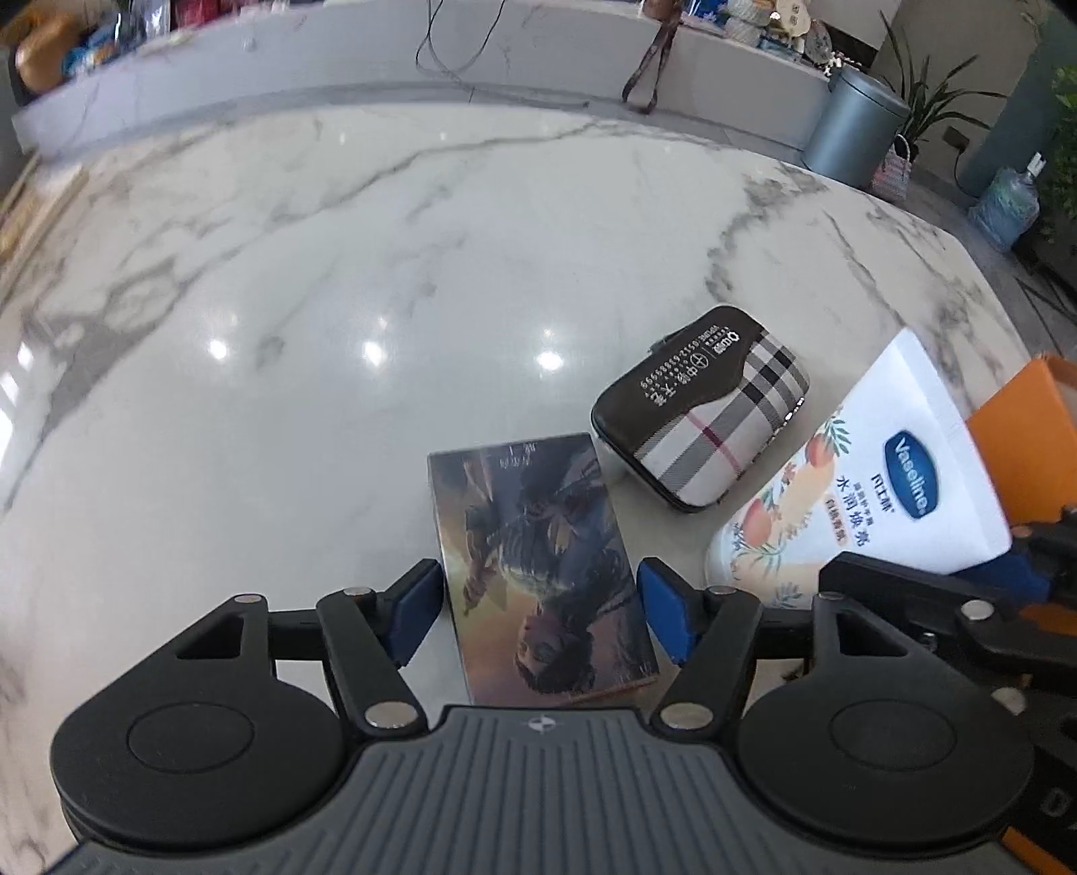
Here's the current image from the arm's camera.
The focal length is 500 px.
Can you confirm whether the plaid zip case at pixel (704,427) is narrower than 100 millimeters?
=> Yep
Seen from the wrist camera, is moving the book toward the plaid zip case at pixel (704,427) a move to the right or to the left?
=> right
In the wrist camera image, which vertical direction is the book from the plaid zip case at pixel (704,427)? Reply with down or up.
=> down
